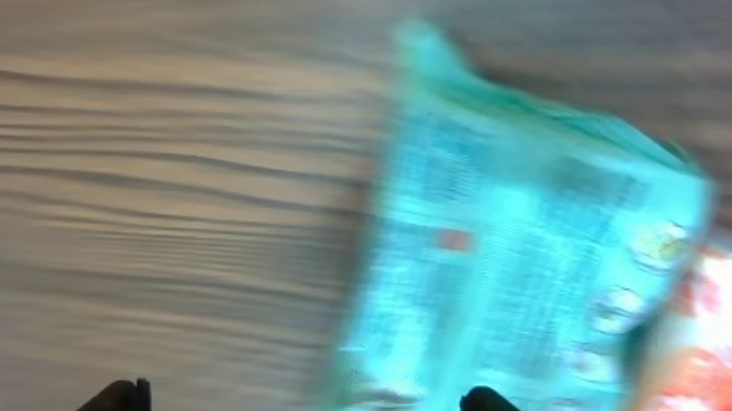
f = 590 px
The image puts pixel <276, 269> at a depth of 18 cm.
The image puts pixel <336, 350> at a depth of 18 cm.
The image puts pixel <219, 56> at a depth of 17 cm.
The image puts pixel <595, 4> at a depth of 15 cm.
The image puts pixel <62, 91> at a depth of 18 cm.
The image puts pixel <471, 116> at a depth of 14 cm.
The camera sees pixel <186, 327> at a depth of 19 cm.
The distance separating pixel <595, 4> and pixel <186, 327> is roughly 15 cm.
